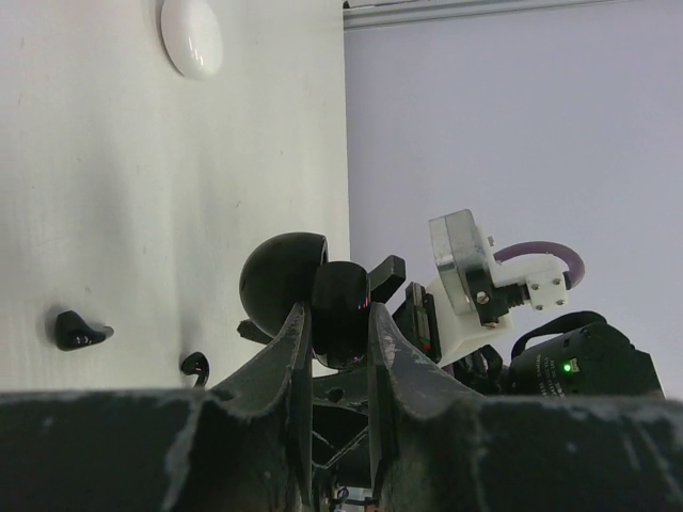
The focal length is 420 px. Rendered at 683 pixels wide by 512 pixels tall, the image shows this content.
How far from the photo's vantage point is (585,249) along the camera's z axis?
0.812 meters

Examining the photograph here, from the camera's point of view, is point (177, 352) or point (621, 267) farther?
point (621, 267)

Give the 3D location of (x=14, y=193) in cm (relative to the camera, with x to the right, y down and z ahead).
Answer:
(-12.3, -2.3, 15.2)

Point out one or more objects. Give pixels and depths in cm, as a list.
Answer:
- white disc (193, 36): 24.1 cm
- black charging case (333, 304): 12.9 cm

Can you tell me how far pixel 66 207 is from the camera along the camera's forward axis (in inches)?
6.85

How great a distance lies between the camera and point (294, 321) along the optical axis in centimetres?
12.2

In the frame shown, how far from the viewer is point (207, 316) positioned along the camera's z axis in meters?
0.288

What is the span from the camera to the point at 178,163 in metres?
0.256

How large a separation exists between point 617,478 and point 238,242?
0.327 meters

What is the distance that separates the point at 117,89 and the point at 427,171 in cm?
71.4

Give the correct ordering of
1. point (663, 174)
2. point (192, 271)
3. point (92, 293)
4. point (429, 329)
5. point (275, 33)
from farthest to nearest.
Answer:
point (663, 174) → point (275, 33) → point (192, 271) → point (429, 329) → point (92, 293)

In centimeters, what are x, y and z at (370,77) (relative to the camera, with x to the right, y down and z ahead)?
(4.7, -36.6, 85.3)

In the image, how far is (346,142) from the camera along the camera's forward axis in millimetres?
817

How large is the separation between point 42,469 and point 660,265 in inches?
38.59

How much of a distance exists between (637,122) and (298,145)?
663 millimetres

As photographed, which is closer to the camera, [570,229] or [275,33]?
[275,33]

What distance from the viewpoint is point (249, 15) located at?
0.362 metres

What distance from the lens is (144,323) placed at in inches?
8.75
